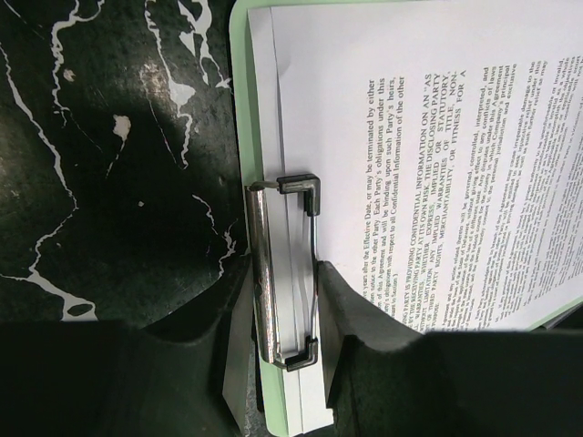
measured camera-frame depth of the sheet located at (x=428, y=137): 15.5 centimetres
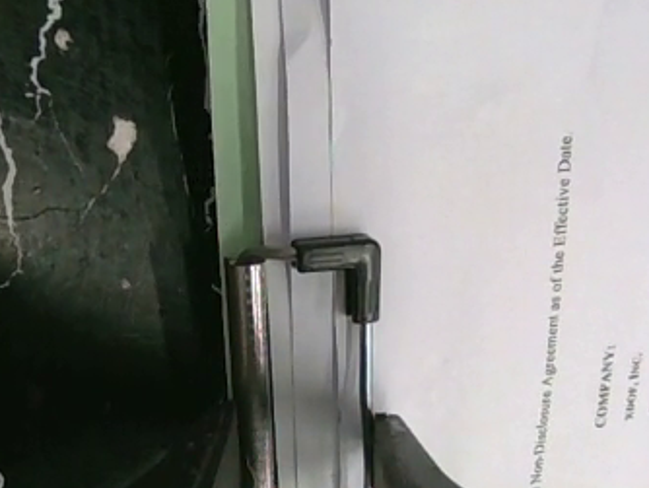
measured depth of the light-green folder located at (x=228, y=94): 13.6 centimetres
